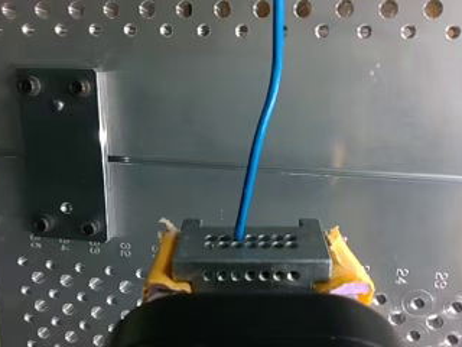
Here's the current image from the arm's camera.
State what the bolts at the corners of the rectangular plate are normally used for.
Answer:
Fastening parts together
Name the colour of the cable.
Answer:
Blue
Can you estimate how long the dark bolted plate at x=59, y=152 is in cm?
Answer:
9.8
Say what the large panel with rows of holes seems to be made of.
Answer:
Metal
